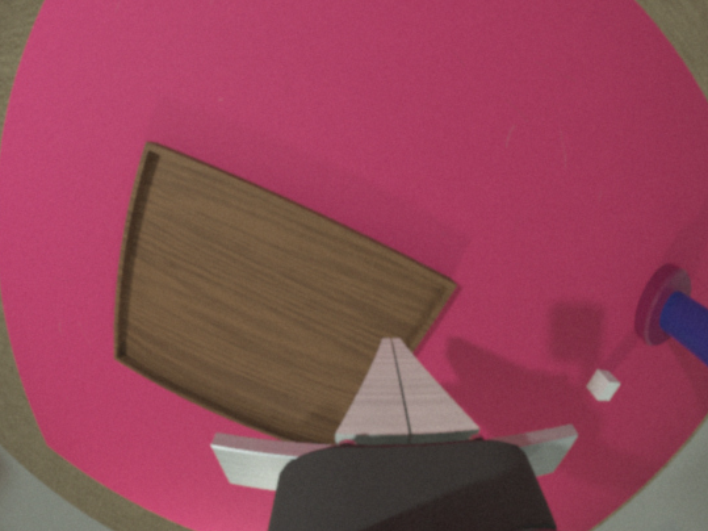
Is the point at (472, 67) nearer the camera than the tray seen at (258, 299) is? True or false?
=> True
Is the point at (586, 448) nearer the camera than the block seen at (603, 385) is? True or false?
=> False
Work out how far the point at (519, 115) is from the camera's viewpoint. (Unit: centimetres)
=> About 16.8 centimetres from the camera.
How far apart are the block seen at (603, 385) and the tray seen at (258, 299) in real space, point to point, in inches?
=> About 13.0 inches, straight-line.
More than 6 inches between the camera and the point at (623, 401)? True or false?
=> True
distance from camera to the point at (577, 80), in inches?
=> Somewhere near 6.1 inches.
